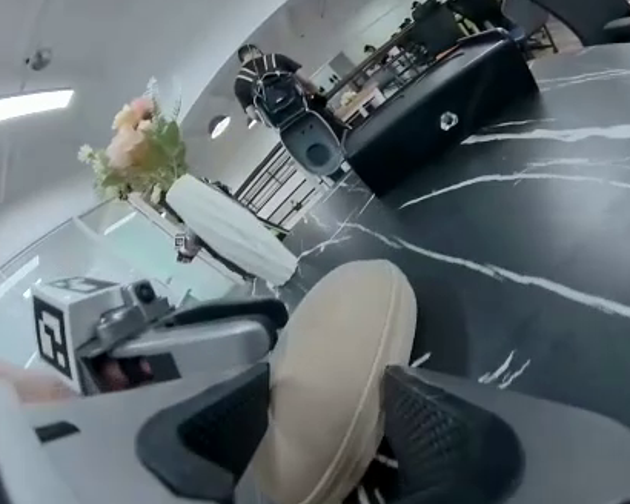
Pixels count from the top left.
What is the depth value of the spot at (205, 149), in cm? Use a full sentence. The estimated depth of the spot at (205, 149) from the camera is 417.5 centimeters.
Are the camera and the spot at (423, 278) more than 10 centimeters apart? Yes.
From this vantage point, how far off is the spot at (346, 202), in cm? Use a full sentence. From the viewpoint of this photo, the spot at (346, 202) is 38.2 centimeters away.
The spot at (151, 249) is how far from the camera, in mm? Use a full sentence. In this image, the depth of the spot at (151, 249) is roughly 3028 millimeters.
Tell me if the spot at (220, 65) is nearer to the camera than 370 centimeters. Yes.
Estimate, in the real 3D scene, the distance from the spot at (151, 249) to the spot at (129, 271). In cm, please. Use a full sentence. In the real scene, the spot at (151, 249) and the spot at (129, 271) are separated by 48.5 centimeters, point to point.
